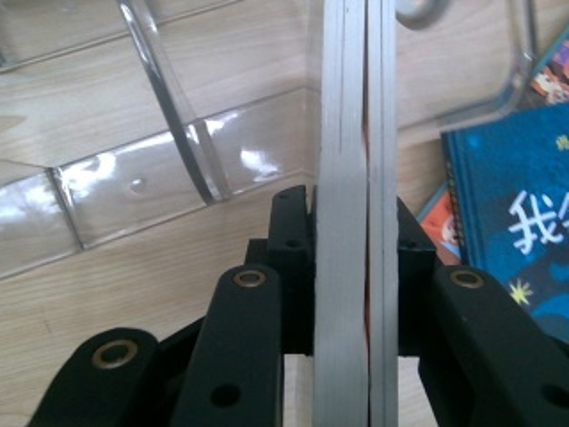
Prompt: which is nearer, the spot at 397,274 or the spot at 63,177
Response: the spot at 397,274

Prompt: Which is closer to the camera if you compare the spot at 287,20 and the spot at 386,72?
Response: the spot at 386,72

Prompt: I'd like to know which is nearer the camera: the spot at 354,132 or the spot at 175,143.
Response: the spot at 354,132

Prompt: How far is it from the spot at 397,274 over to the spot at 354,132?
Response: 2.9 cm

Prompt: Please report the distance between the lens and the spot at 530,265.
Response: 21.3 cm

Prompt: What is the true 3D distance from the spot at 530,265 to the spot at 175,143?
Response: 21.1 cm

